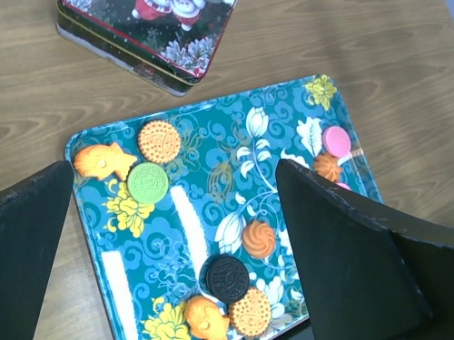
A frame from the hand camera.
> Compute the lateral displacement of the pink cookie located at (336, 141) from the center of the fingertips. I need it in cm. Round it. Reply in plain English.
Around 22 centimetres to the right.
> In order to align with the orange cookie located at (159, 138), should the arm translate left or right? Reply in plain English.
The answer is left.
> Tell me how much farther the gripper must advance to line up with the tray located at (151, 250). I need it in cm. Round it. Reply in plain English.
5 centimetres or so.
